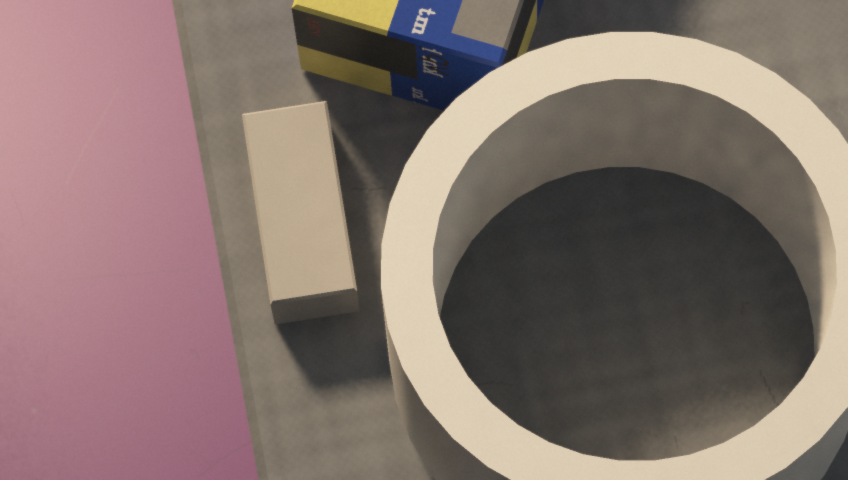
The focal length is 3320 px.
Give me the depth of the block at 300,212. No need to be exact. 67 centimetres
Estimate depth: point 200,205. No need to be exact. 159 centimetres
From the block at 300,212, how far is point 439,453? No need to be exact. 6 centimetres
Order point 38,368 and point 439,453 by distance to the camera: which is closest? Point 439,453
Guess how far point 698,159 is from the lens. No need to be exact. 67 centimetres
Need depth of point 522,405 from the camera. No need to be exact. 67 centimetres
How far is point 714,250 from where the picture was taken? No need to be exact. 68 centimetres
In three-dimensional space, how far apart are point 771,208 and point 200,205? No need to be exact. 94 centimetres
